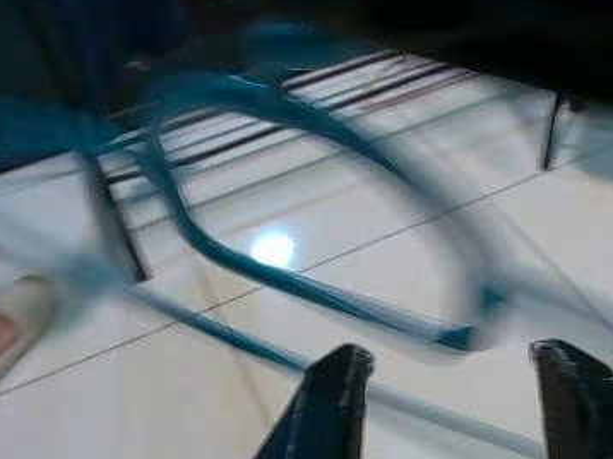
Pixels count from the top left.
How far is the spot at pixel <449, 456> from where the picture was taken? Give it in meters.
That's 0.901 meters.
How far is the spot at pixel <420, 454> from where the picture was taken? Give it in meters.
That's 0.909 meters.
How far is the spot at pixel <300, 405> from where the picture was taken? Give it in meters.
That's 0.088 meters.
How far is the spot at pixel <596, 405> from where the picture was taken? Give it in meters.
That's 0.082 meters.
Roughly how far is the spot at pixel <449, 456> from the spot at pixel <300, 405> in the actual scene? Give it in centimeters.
Looks like 88.1 centimeters.
